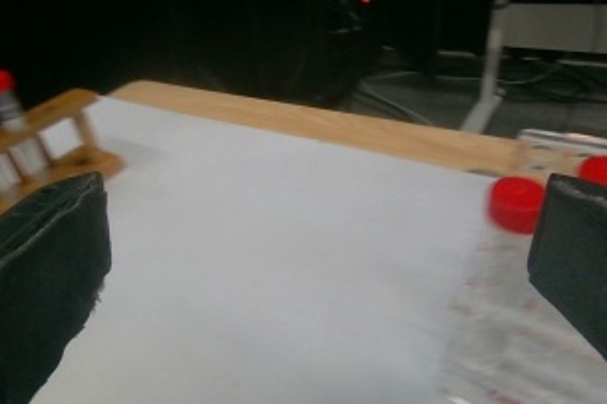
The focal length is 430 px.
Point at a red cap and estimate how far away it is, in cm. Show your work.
Location: (516, 198)
Edge pixels: (508, 230), (521, 178)
Size in pixels = √((521 - 508)² + (230 - 178)²) = 54 px
Actual size ≈ 2.0 cm
Depth = focal length × actual size / size in pixels = 430 × 2.0 / 54 = 15.9 cm
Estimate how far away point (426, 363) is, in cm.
23.4
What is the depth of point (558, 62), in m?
1.828
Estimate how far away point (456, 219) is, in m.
0.320
